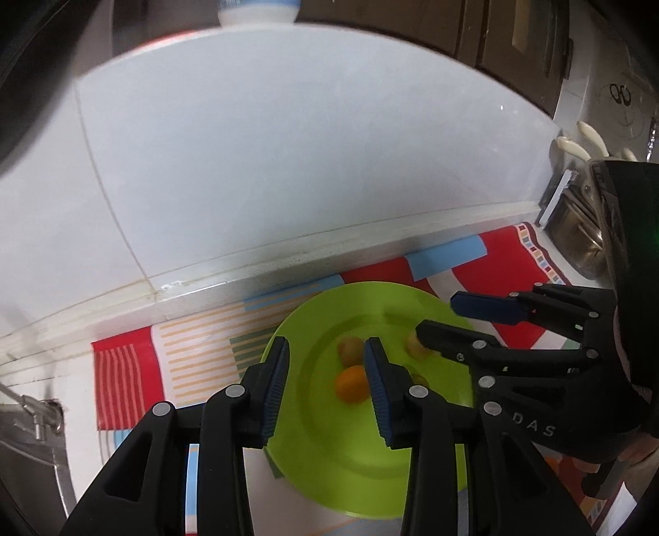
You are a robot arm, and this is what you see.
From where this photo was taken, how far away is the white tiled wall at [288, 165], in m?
0.179
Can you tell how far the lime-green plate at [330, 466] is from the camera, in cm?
15.2
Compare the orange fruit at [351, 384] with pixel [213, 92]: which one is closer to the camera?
pixel [213, 92]
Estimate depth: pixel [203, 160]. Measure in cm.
14.7
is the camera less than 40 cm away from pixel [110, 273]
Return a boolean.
true
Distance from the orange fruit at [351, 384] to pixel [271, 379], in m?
0.114
